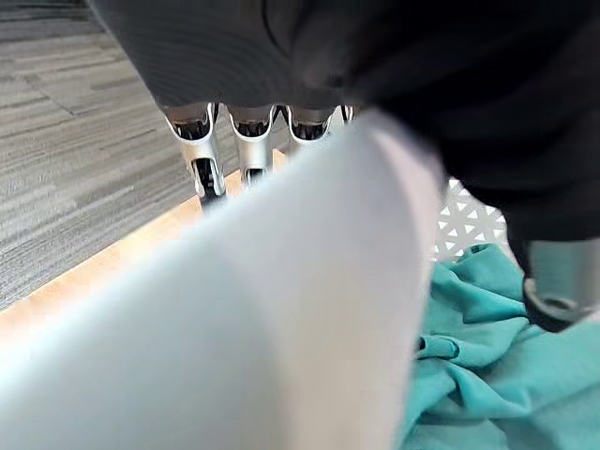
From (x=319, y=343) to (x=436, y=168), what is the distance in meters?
0.047

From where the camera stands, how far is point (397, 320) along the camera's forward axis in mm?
62

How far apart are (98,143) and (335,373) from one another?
3.665 feet

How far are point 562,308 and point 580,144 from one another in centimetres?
5.0

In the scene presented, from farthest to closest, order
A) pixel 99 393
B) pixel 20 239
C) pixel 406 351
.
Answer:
pixel 20 239
pixel 406 351
pixel 99 393

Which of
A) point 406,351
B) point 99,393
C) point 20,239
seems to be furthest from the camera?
point 20,239

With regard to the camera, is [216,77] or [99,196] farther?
[99,196]

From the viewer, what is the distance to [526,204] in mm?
59

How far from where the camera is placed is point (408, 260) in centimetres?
6.3

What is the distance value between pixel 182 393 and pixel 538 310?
3.67 inches

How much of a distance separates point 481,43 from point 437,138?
2.0cm

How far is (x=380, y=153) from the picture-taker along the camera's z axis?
0.198 feet

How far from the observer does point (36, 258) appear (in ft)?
2.264

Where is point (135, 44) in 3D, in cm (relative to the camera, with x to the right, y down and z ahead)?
(-3.8, -4.2, 6.2)

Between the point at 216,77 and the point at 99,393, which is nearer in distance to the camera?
the point at 99,393

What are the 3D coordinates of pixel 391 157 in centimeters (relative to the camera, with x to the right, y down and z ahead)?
(1.8, -1.6, 6.1)

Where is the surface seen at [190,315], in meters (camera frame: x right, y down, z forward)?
(-0.022, 0.015, 0.054)

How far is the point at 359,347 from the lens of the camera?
0.059 meters

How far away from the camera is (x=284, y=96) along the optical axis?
0.074 m

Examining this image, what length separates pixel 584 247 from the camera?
0.061 m

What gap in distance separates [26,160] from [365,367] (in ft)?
3.605

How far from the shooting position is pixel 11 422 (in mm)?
44
